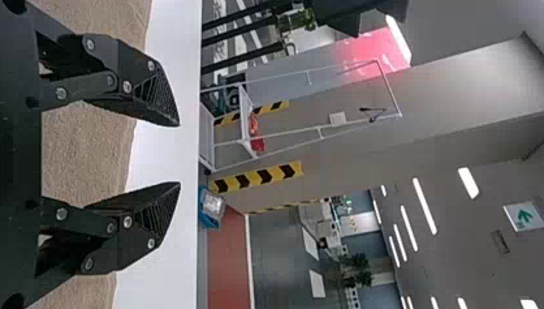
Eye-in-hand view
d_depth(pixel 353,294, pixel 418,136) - 10.2 m
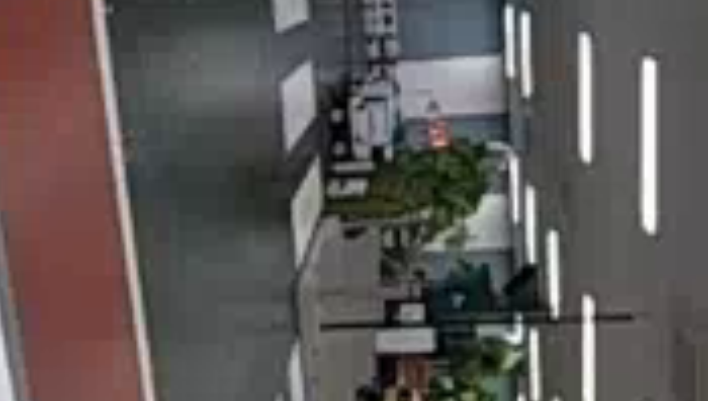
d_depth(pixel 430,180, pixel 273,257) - 3.4 m
